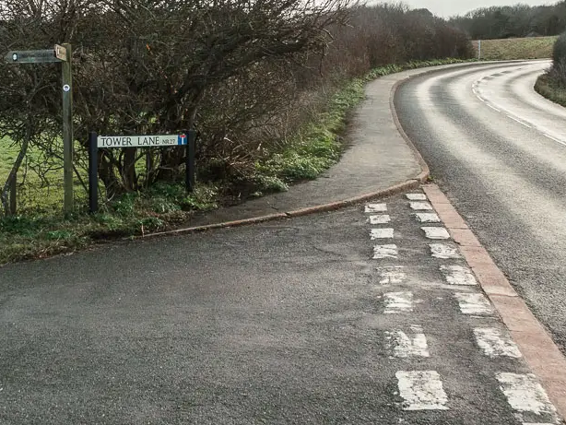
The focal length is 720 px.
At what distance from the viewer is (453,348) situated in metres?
4.66

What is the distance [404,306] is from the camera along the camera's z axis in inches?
218

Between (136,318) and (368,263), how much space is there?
8.06 ft

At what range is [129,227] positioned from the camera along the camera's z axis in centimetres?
883

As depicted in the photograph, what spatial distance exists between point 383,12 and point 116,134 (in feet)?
154

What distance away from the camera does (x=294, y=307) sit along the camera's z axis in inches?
222

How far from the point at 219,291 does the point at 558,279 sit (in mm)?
2971

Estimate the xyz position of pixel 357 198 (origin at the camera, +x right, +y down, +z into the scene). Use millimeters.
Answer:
(1077, -205, 10485)

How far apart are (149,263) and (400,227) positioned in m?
3.06

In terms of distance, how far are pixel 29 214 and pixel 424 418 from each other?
9.13 m

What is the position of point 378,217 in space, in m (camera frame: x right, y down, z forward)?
(1.23, 0.05, 9.30)

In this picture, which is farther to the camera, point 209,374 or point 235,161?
point 235,161

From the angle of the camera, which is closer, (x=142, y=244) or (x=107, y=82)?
(x=142, y=244)

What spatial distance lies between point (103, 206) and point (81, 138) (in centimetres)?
146

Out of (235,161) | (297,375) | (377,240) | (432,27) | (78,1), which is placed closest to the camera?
(297,375)

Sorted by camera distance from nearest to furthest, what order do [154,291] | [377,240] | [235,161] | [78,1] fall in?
[154,291] → [377,240] → [78,1] → [235,161]

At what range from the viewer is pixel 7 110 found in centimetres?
1044

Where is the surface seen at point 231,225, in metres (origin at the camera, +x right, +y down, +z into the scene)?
(-0.64, 0.16, 9.15)

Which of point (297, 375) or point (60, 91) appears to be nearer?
point (297, 375)

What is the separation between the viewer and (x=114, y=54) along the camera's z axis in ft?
33.1

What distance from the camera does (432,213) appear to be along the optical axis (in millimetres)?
9471

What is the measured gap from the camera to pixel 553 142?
1771cm

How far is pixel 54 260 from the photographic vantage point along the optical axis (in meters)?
7.69
